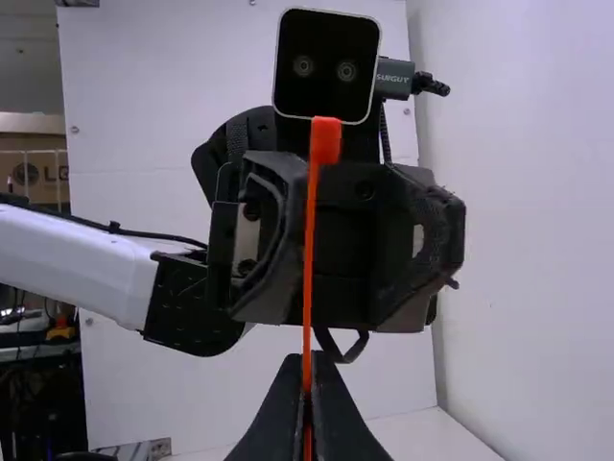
Which is nearer to the camera, would you say: pixel (x=278, y=357) or pixel (x=175, y=327)? Answer in a sentence. The nearer to the camera, of pixel (x=278, y=357) and pixel (x=175, y=327), is pixel (x=175, y=327).
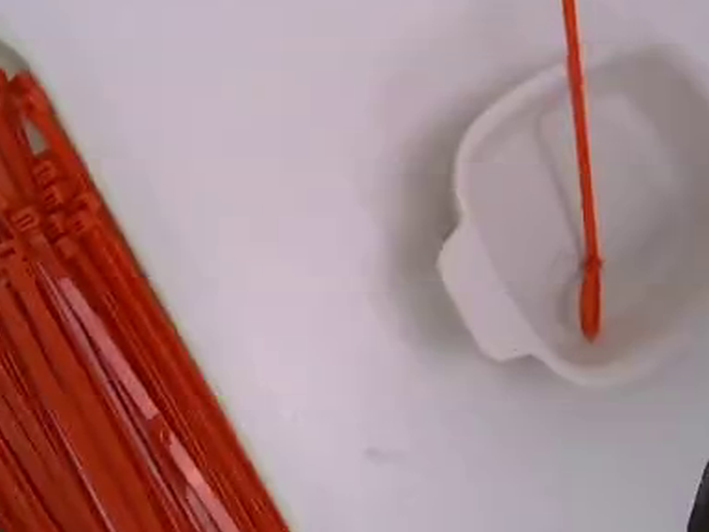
Which is nearer to the camera, would you say: pixel (x=687, y=268) or pixel (x=109, y=213)? Answer in a sentence. The nearer to the camera, of pixel (x=687, y=268) and pixel (x=109, y=213), is pixel (x=109, y=213).
